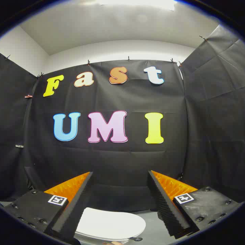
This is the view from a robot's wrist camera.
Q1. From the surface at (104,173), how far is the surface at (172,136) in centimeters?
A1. Approx. 64.3 cm

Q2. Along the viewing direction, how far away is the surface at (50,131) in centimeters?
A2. Approx. 95.2 cm

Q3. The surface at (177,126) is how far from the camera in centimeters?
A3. Approx. 84.9 cm

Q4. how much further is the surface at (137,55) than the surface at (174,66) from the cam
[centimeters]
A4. Approx. 19.2 cm

